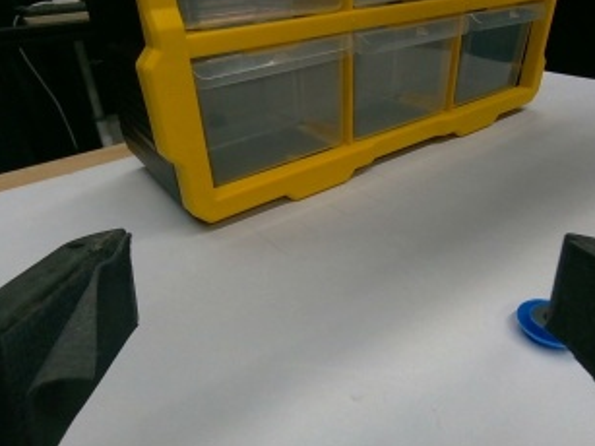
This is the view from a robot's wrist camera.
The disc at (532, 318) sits 195 mm from the camera.
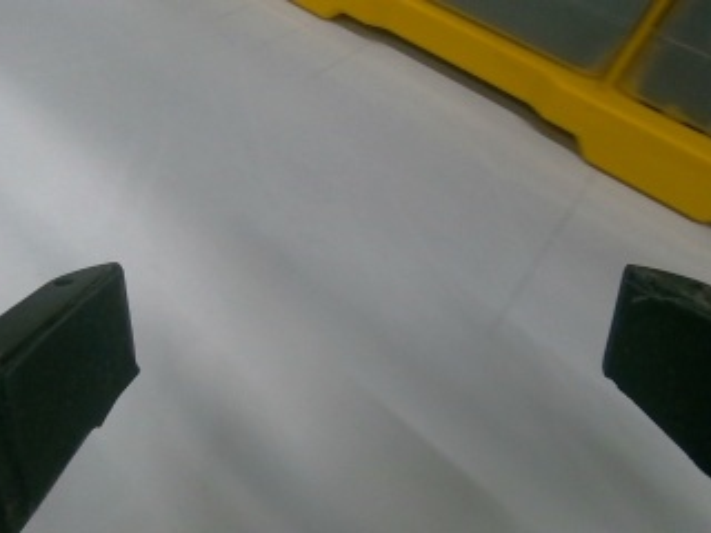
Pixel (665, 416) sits 81 mm from the camera.
